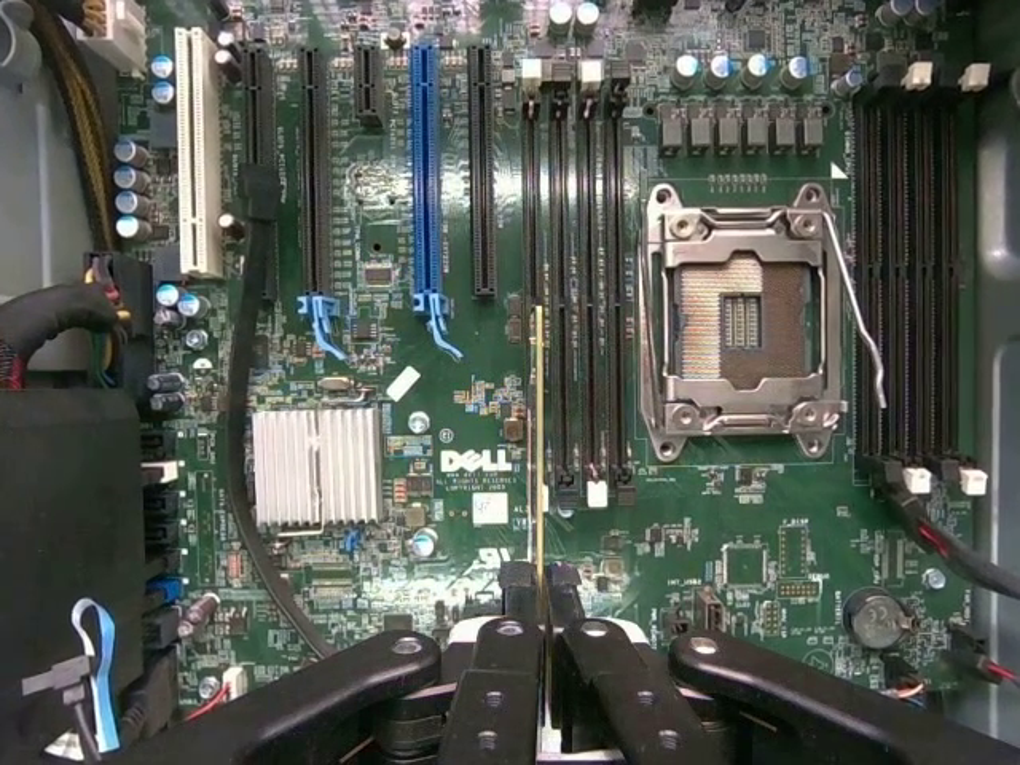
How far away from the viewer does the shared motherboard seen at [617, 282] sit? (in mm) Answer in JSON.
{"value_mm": 234}
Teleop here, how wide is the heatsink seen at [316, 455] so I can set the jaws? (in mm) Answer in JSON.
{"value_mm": 45}
